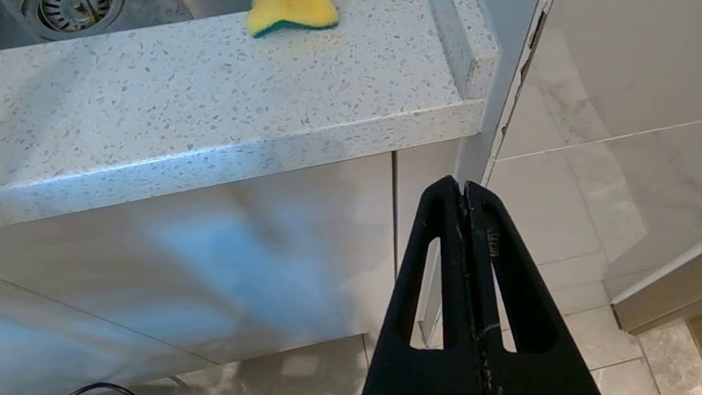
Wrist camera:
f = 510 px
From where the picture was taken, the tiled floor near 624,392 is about 0.85 m away.
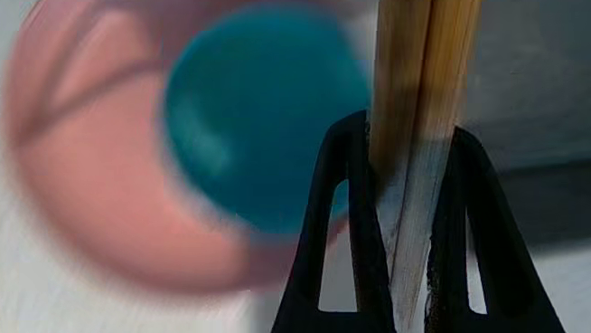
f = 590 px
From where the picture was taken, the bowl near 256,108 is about 0.30 m away.
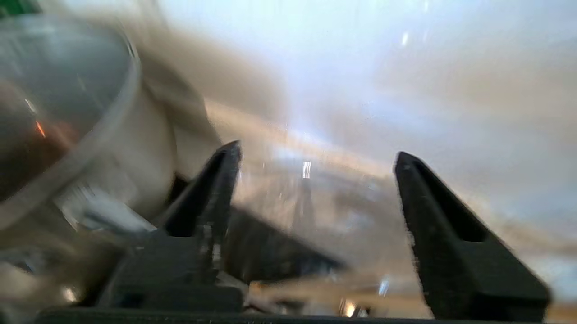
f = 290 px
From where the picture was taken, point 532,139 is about 0.18 m away.
